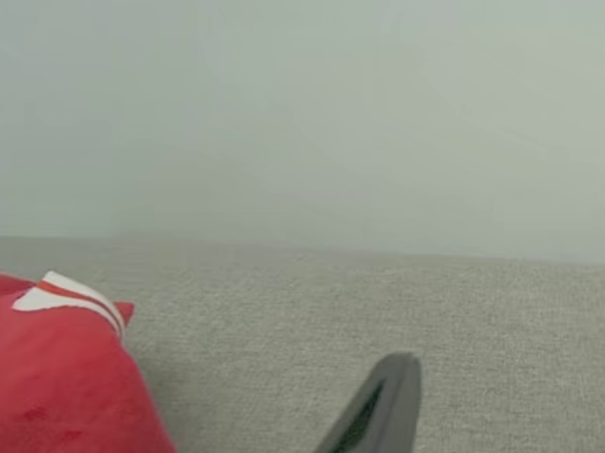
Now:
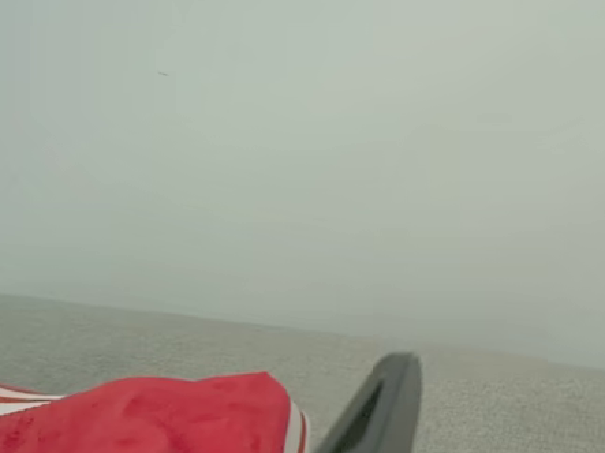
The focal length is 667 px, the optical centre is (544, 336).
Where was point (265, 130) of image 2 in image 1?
[25, 16]
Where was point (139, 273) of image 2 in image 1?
out of view
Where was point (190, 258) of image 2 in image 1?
out of view
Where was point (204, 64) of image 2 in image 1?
out of view
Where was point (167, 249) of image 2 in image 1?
out of view
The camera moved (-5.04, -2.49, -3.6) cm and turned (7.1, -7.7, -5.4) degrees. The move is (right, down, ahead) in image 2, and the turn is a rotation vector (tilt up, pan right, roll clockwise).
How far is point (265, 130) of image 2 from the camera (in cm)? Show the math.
Match in image 1: (25, 16)
Lens distortion: too large to triangulate
Depth by eye ≈ 61.2 cm
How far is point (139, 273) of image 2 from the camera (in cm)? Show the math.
Match in image 1: out of view, so can't triangulate
Depth by eye ≈ 69.7 cm
